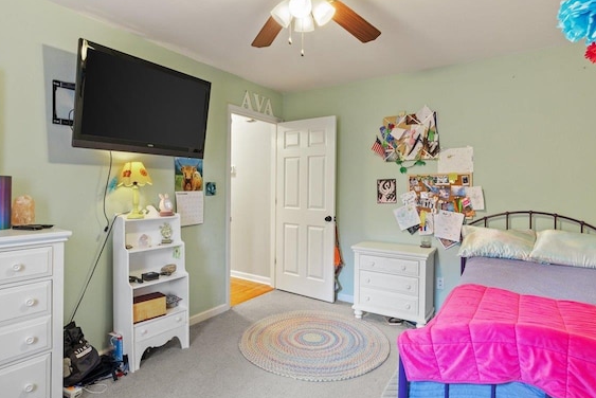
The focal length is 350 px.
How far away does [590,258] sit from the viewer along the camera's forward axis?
2291 millimetres

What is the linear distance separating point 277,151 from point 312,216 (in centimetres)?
90

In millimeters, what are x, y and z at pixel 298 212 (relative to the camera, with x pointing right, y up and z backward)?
(-1, -149, -4006)

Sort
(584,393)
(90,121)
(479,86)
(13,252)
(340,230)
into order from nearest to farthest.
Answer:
(584,393), (13,252), (90,121), (479,86), (340,230)

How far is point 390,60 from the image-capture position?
310 centimetres

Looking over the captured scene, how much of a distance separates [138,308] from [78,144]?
1.17 metres

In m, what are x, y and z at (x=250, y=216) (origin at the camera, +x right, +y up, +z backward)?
(-0.64, -0.23, -4.68)

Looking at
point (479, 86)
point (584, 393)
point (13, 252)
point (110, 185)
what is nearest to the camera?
point (584, 393)

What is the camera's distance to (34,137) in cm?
214

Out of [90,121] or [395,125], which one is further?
[395,125]

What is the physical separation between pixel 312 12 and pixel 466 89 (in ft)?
6.69

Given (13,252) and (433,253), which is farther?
(433,253)

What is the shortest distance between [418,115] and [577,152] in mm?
1284

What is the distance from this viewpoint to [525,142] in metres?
2.90

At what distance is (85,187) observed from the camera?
2404 millimetres

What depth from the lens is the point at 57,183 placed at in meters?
2.26

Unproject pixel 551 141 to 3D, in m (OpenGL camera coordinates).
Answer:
(2.04, 0.47, -2.80)

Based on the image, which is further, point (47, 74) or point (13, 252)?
point (47, 74)

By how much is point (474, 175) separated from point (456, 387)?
2.30 m

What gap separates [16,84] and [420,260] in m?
3.17

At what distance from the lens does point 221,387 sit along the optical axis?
2227 mm

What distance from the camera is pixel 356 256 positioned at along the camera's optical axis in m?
3.37

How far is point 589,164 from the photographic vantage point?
8.74ft
